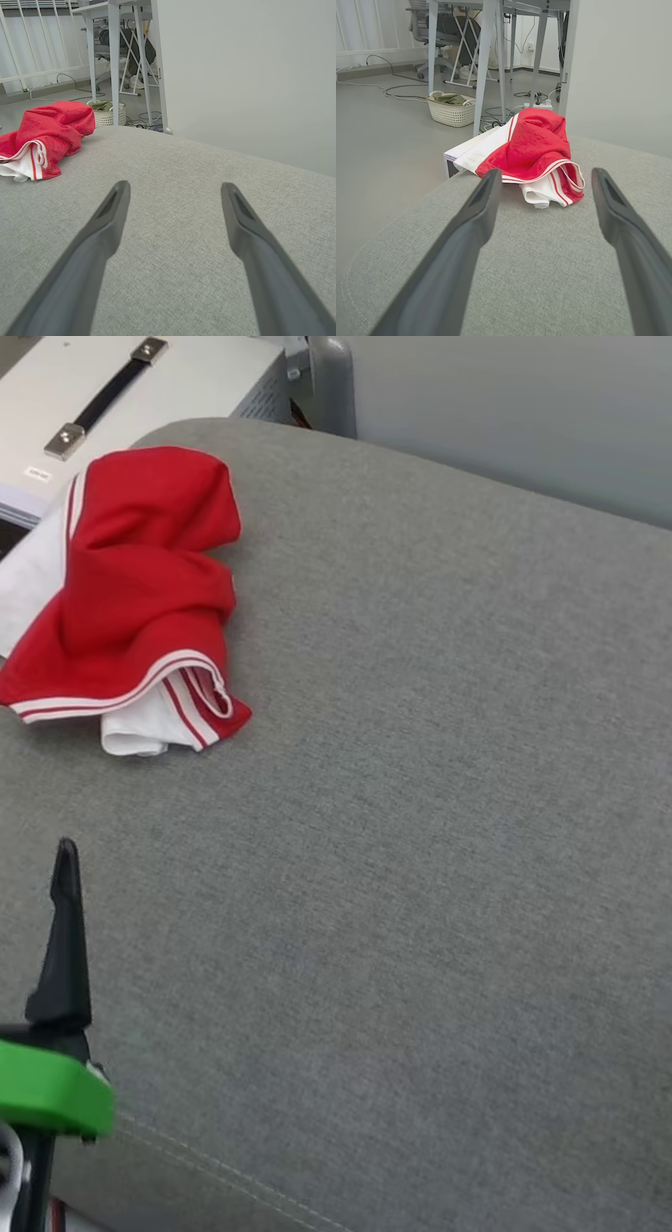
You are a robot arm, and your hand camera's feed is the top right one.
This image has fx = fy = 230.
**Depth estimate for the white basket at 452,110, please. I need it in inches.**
It's roughly 55.5 in from the lens.

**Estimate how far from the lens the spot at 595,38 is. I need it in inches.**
It's roughly 24.6 in from the lens.

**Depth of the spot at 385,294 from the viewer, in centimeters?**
Its depth is about 25.8 cm.

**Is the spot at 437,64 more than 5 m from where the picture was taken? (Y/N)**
N

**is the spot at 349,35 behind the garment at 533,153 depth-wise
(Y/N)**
Y

